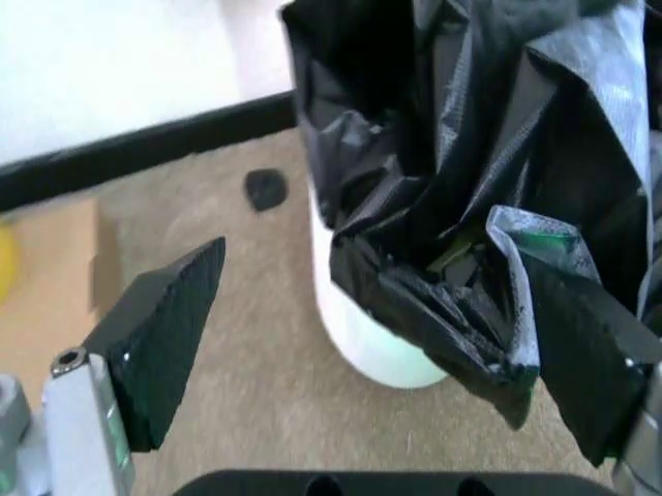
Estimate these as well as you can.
the spot at pixel <264, 320> depth from viewpoint:
41.0 centimeters
measured depth of the spot at pixel <274, 372>:
38.4 centimeters
distant one of the spot at pixel <279, 370>, the spot at pixel <18, 187>:
The spot at pixel <18, 187>
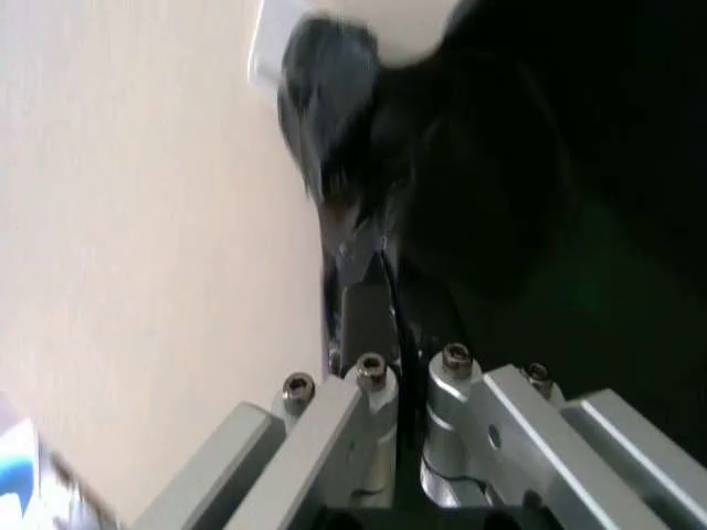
the spot at pixel <304, 276> depth from viewpoint:
27.2 centimeters
measured depth of the spot at pixel <281, 208>:
26.0 centimeters
distant one of the spot at pixel <102, 201>, the spot at pixel <333, 76>:
The spot at pixel <102, 201>
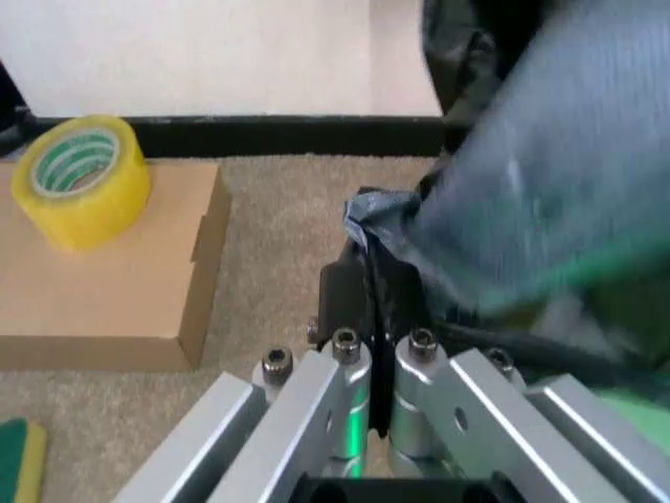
the spot at pixel <117, 67> depth from viewpoint:
45.4 centimeters
measured depth of the spot at pixel <101, 226>:
36.8 centimeters
distant one of the spot at pixel <45, 90>, the spot at pixel <389, 299>:
The spot at pixel <45, 90>
